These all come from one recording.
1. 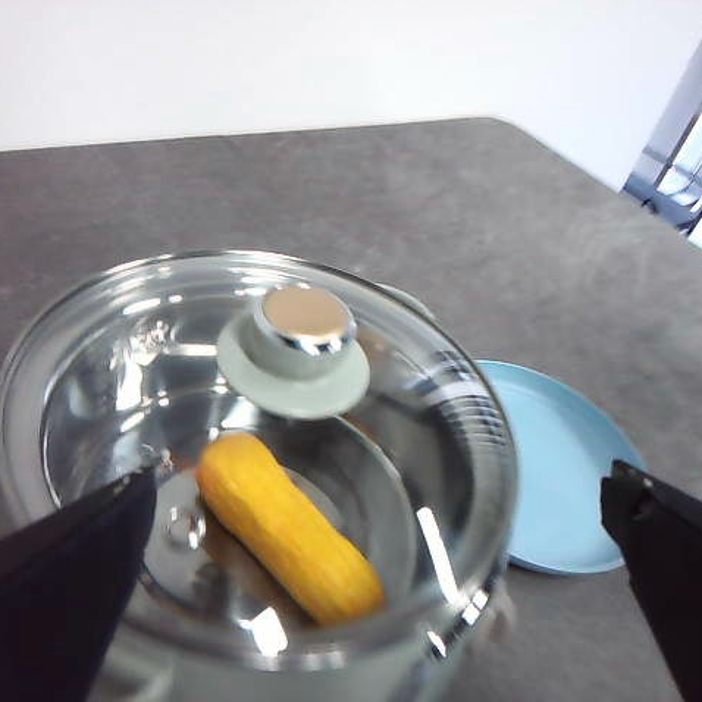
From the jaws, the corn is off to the left as seen in the photo.
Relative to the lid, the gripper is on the right.
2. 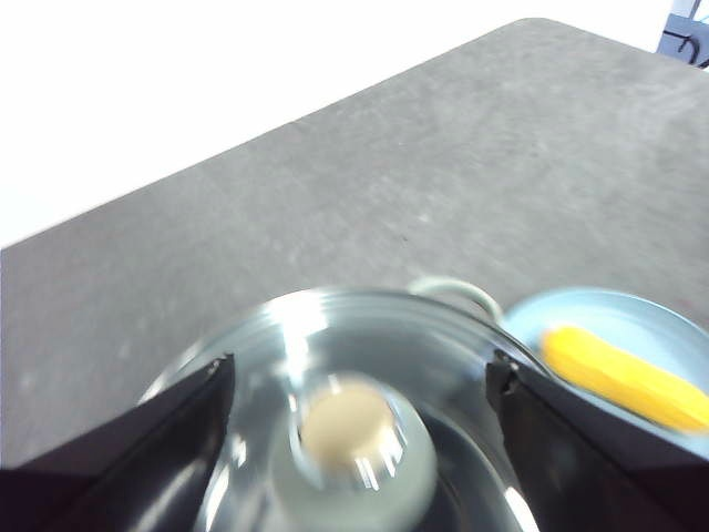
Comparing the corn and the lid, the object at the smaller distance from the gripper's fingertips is the lid.
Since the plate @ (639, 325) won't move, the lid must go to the right in the image to meet it.
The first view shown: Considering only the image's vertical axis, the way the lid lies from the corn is up.
